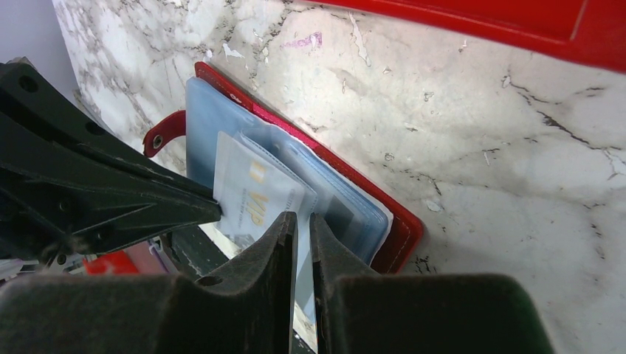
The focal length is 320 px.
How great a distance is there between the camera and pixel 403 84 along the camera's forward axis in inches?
4.11

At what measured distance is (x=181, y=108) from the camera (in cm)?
24.3

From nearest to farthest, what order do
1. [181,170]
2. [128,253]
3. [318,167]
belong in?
[318,167] < [181,170] < [128,253]

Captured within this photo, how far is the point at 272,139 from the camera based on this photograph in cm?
15.7

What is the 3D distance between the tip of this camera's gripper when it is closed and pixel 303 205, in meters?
0.007

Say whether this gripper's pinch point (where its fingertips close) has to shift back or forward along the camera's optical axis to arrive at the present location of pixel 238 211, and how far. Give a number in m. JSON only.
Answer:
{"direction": "forward", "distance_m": 0.035}

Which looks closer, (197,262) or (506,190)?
(506,190)

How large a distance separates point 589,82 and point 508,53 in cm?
1.9

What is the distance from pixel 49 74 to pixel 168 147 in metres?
0.416

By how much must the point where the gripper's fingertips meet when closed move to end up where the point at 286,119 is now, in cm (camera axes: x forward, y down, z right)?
(0.6, -4.8, -0.9)

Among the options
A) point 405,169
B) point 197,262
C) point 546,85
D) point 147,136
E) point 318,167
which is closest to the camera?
point 546,85

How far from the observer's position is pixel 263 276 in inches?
2.99

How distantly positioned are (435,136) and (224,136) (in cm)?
11.0

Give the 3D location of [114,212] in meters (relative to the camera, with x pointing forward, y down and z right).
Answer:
(0.179, 0.019, -0.113)

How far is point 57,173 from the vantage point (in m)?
0.149

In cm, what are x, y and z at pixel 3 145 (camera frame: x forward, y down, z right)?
(13.6, -1.4, -13.4)

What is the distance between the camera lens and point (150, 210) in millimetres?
186

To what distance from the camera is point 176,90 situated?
9.44 inches

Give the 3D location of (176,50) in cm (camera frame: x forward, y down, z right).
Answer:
(21.8, -8.8, -9.5)

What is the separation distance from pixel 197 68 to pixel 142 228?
4.10 inches

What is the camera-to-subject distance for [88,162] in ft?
0.524

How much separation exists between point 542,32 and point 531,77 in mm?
10

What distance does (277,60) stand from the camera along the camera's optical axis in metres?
0.146

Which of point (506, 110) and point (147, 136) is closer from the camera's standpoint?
point (506, 110)

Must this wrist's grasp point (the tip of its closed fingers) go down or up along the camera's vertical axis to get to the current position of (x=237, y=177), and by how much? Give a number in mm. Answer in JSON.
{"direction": "up", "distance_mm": 20}

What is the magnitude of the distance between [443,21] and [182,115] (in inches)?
6.98

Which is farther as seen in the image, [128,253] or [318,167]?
[128,253]
